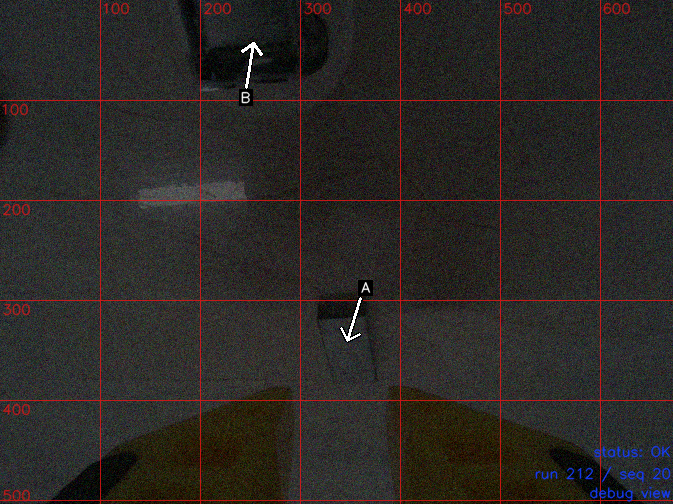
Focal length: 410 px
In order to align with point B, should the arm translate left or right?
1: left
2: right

1

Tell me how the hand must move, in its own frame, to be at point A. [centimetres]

0 centimetres right, 0 centimetres up, 2 centimetres forward.

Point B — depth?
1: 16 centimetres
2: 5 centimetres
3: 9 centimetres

2

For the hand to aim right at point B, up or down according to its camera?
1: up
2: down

1

